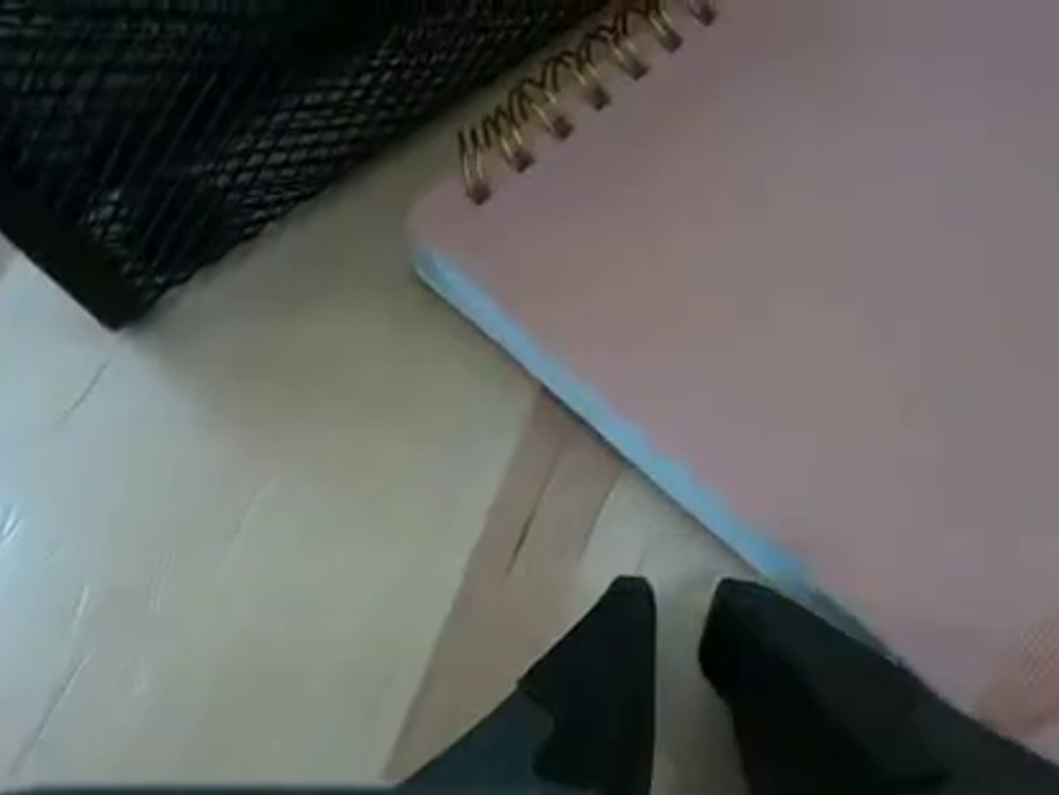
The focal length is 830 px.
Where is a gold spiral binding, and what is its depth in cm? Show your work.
Position in the image: (567, 75)
Edges: (556, 55), (599, 109)
Apparent size = √((599 − 556)² + (109 − 55)²) = 69 px
Physical size ≈ 1.1 cm
Depth = focal length × physical size ÷ apparent size = 830 × 1.1 ÷ 69 = 13.2 cm
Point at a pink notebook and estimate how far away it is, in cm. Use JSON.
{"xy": [955, 267], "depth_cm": 11.8}
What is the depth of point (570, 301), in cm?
11.6
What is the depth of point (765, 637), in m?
0.087
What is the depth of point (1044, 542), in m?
0.104
